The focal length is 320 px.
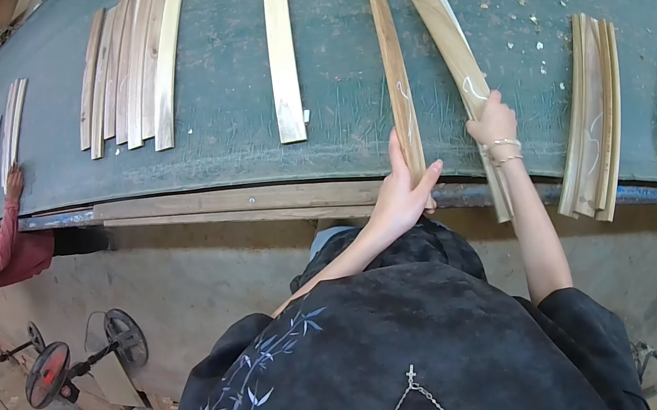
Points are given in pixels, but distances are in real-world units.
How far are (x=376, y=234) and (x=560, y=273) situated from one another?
22.7cm

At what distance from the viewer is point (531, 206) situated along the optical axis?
329mm

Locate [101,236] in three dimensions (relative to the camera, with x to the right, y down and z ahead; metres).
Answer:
(-1.274, 0.148, 1.448)

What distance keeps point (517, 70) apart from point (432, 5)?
0.192 meters

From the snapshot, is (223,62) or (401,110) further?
(223,62)

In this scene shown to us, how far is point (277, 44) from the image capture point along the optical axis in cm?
52.1

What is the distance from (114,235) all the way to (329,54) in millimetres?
1593

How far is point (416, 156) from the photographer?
15.76 inches

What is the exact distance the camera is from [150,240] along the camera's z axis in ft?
4.867

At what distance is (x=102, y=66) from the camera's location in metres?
0.616

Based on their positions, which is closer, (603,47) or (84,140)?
(603,47)

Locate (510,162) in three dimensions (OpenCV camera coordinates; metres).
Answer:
(0.224, -0.056, 0.349)

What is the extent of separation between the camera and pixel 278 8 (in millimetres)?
517

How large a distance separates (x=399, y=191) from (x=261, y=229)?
109.5cm

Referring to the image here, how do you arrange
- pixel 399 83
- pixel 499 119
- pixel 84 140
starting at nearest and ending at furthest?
pixel 499 119, pixel 399 83, pixel 84 140

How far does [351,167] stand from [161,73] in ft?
1.509

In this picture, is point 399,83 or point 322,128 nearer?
point 399,83

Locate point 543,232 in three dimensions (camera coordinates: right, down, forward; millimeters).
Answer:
(249, 29, 311)

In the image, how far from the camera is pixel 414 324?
0.626 feet

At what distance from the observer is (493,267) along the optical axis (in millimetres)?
1217

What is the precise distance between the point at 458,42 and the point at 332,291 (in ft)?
1.429

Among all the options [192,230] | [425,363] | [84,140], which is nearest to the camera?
[425,363]

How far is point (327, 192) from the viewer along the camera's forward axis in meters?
0.528
